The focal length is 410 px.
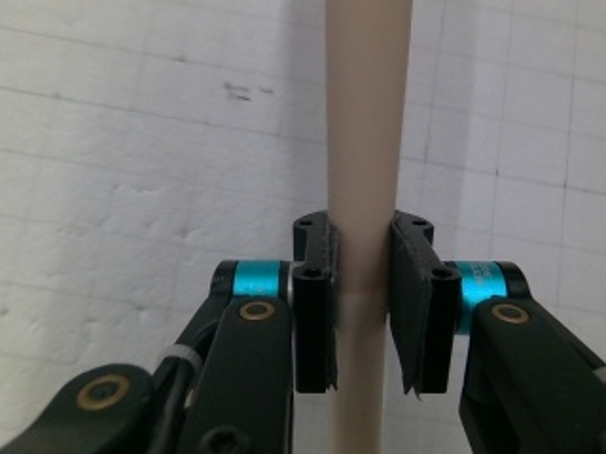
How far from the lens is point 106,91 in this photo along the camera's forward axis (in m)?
0.132

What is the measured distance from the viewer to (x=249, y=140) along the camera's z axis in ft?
0.432

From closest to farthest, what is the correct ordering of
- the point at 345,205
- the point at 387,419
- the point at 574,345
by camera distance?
the point at 574,345
the point at 345,205
the point at 387,419

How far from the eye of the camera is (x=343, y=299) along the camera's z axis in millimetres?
92

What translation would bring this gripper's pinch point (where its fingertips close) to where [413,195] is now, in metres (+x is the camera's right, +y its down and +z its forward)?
(0.021, -0.018, 0.018)

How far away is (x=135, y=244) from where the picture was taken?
0.127m

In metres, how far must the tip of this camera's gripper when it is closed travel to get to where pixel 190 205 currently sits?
0.054

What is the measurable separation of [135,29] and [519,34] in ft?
0.426

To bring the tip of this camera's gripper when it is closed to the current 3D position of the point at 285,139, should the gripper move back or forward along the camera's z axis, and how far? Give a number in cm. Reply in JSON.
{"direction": "forward", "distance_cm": 1.9}

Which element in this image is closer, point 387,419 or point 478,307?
point 478,307

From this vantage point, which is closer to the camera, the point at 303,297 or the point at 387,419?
the point at 303,297

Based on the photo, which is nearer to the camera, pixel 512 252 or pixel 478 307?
pixel 478 307

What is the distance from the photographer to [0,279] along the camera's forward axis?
12.5 centimetres

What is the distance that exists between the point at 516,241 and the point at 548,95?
5.2 centimetres

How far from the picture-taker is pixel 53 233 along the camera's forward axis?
0.127 m

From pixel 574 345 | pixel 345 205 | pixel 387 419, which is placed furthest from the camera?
pixel 387 419

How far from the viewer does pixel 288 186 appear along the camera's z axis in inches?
5.13

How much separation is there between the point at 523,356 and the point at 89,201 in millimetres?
123

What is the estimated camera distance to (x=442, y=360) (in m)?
0.077

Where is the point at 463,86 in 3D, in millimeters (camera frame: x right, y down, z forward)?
(54, -48, 136)

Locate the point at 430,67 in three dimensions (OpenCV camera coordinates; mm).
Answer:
(43, -54, 137)

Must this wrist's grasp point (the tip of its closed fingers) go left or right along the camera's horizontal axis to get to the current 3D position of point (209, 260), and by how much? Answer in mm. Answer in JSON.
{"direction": "left", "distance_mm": 43}

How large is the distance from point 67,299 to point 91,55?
7.7cm

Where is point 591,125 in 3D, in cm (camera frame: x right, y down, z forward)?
(9.9, -3.5, 13.6)

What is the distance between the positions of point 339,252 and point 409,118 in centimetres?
6.5

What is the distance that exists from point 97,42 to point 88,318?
87 millimetres

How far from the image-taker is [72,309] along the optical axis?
0.124m
